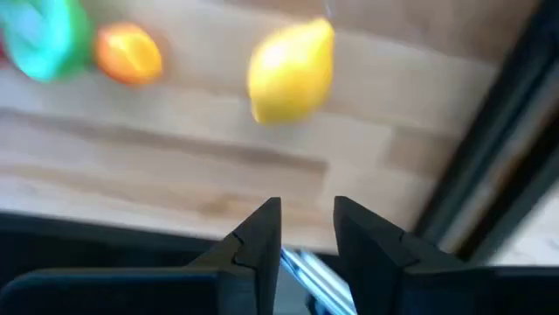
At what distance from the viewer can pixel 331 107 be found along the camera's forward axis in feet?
0.61

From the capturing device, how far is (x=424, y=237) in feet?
0.73

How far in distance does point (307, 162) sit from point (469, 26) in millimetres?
129

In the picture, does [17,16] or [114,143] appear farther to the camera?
[114,143]

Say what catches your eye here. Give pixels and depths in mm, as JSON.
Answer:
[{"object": "lemon", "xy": [291, 72], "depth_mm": 139}]

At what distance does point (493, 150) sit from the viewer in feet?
0.60

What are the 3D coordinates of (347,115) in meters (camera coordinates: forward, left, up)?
(0.191, -0.042, 0.028)

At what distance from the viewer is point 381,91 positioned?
0.18 metres

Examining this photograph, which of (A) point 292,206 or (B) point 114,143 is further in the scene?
(A) point 292,206

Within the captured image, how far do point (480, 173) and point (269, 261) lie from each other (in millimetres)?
181

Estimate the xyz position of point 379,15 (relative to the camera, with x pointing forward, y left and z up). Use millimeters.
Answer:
(160, -54, 80)

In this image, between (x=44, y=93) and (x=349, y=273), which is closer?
(x=349, y=273)

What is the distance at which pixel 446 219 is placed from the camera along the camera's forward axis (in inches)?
8.32

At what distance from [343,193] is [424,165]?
0.06 meters

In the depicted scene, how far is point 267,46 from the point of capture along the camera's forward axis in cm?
14.5

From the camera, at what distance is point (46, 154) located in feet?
0.67

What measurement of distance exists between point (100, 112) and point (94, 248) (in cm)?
13.8

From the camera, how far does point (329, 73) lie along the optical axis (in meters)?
0.15
